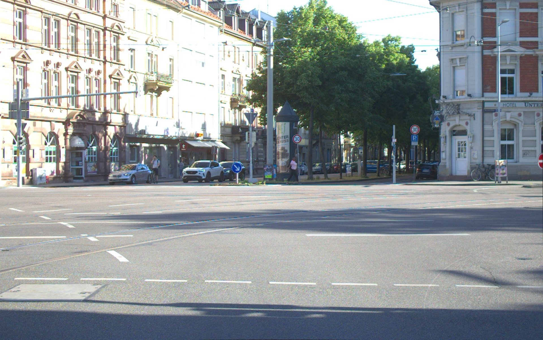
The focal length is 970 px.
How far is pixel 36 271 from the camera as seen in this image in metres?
11.7

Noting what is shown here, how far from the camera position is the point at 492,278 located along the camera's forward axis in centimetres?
1176

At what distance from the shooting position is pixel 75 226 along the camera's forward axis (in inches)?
725

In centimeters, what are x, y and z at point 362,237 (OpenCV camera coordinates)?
(160, 121, 1669)

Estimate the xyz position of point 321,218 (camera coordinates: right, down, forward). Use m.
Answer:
(1.13, 1.11, 20.92)

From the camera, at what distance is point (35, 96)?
191 feet

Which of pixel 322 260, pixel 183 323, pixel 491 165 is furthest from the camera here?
pixel 491 165

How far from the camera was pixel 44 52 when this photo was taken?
63495mm

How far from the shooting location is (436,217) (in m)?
21.6

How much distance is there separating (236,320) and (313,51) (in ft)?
192

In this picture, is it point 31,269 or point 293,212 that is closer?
point 31,269

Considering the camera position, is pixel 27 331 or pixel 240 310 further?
pixel 240 310

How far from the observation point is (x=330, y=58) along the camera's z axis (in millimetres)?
68395

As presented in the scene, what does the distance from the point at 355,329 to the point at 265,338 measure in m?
0.90

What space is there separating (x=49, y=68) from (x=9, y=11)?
6046mm

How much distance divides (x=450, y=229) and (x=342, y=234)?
8.11 ft

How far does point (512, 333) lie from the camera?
8.26 m

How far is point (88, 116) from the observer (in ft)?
227

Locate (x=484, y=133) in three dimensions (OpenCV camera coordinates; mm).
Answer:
(12791, -1927, 57613)

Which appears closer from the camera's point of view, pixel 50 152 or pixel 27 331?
pixel 27 331

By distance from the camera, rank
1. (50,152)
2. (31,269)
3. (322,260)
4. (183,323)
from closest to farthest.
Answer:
(183,323), (31,269), (322,260), (50,152)

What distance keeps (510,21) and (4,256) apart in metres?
48.9

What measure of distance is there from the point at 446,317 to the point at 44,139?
5687 centimetres
